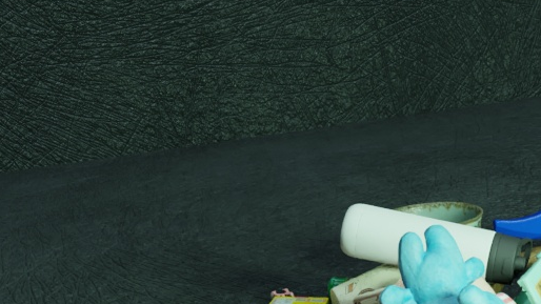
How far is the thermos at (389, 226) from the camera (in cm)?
122.3
